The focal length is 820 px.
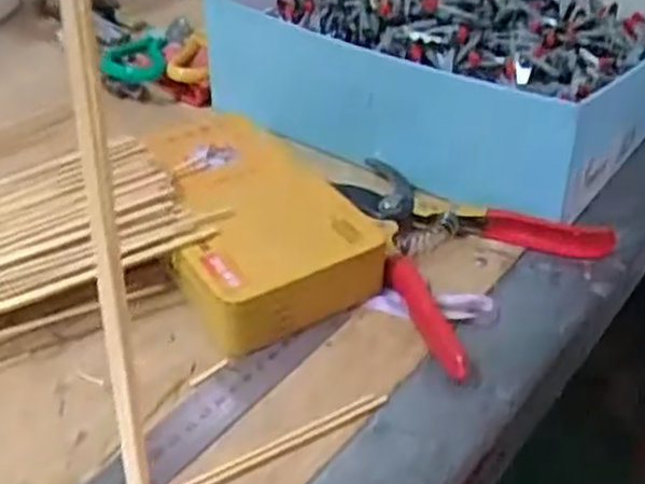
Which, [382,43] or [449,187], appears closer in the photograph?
[449,187]

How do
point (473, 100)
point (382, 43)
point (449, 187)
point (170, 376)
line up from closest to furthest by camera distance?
point (170, 376) → point (473, 100) → point (449, 187) → point (382, 43)

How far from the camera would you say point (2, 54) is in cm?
74.8

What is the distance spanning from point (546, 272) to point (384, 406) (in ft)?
0.489

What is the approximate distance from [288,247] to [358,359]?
0.072 meters

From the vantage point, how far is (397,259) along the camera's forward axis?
0.490 metres

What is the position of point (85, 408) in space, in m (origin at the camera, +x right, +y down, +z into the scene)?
(-0.115, 0.081, 0.417)

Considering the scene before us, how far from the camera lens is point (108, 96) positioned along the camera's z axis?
666 millimetres

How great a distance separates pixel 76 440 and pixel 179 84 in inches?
13.48

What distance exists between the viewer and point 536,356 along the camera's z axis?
1.454 feet

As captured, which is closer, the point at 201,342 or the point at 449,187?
the point at 201,342

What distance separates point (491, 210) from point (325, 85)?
5.48 inches

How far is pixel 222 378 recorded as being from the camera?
430mm

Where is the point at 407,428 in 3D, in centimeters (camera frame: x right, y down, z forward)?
(4.2, 9.0, 40.0)

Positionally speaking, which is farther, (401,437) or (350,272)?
(350,272)

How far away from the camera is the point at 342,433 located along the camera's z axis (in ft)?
1.330

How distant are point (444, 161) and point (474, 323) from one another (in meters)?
0.119

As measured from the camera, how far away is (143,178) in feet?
1.633

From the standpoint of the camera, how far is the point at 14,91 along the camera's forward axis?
2.392 ft

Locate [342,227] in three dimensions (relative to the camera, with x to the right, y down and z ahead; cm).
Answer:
(1.2, -0.8, 47.1)

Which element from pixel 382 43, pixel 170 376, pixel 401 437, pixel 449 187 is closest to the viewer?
pixel 401 437

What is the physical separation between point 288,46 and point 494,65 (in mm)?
195

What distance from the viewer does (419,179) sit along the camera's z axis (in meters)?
0.550
